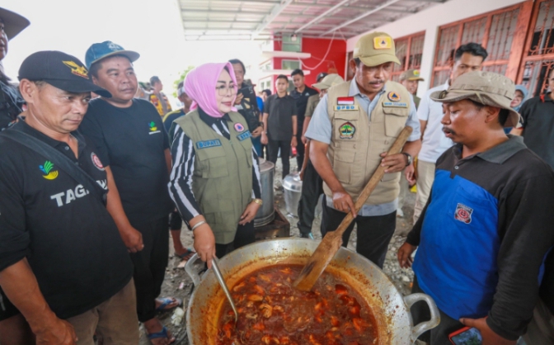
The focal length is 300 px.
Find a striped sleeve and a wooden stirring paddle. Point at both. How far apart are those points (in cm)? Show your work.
Striped sleeve: pixel (183, 176), depth ~ 120.3 cm
Wooden stirring paddle: pixel (335, 235), depth ~ 114.3 cm
Gap in the image plane ~ 64.3 cm
Depth gap = 120.3 - 114.3 = 6.0 cm
Total distance = sqrt(gap in the image plane**2 + depth gap**2) = sqrt(64.3**2 + 6.0**2) = 64.6 cm
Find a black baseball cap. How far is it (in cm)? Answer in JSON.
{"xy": [59, 72], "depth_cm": 90.1}
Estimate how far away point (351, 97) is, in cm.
141.1
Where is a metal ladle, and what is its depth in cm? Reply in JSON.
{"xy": [224, 286], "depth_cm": 96.6}
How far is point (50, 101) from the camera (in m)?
0.909
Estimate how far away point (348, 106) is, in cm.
140.6
